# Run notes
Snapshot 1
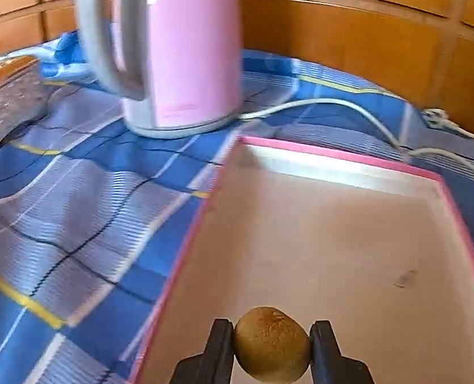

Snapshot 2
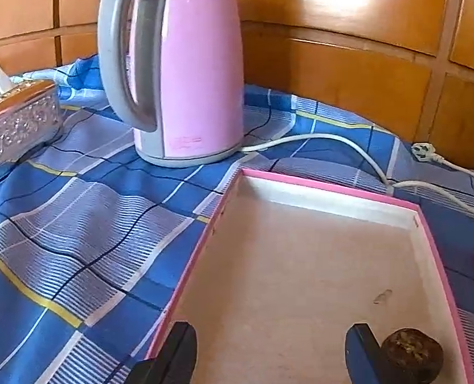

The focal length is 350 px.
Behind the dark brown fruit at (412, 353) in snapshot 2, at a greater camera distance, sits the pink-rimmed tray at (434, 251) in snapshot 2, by 7.9 cm.
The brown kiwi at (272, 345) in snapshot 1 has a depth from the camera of 10.0 cm.
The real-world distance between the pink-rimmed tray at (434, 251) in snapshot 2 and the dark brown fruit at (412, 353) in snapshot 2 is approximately 10.9 cm.
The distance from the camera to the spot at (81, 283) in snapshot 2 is 23.5 cm.
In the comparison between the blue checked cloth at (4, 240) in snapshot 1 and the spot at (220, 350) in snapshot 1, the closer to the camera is the spot at (220, 350) in snapshot 1.
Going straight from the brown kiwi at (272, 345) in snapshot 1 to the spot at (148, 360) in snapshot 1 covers 7.0 cm.
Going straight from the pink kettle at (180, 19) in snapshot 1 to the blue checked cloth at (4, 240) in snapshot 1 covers 24.2 cm.
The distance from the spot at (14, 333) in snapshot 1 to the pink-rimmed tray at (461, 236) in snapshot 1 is 30.4 cm.
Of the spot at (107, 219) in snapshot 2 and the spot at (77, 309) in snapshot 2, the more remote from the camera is the spot at (107, 219) in snapshot 2.
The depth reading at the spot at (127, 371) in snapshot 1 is 15.6 cm.
